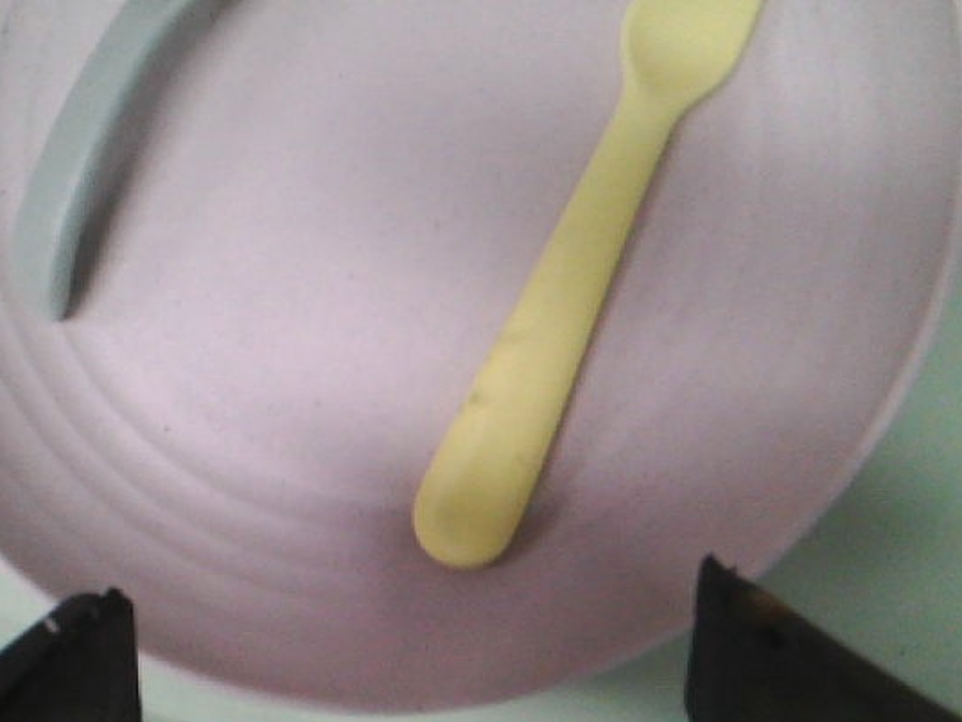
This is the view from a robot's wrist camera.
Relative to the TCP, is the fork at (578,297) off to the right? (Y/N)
Y
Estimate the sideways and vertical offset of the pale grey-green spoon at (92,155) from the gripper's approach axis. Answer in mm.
Shift 70 millimetres to the left and 54 millimetres up.
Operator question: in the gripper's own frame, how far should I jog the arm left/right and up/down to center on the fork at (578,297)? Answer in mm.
To line the gripper up with the fork at (578,297) in its own frame, it should move 36 millimetres to the right and 28 millimetres up.
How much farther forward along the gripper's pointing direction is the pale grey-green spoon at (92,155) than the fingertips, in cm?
That'd be 10.8 centimetres.
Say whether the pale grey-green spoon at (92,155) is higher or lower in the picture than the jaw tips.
In the picture, the pale grey-green spoon at (92,155) appears higher than the jaw tips.
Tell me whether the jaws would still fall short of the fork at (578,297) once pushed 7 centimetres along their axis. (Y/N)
Y
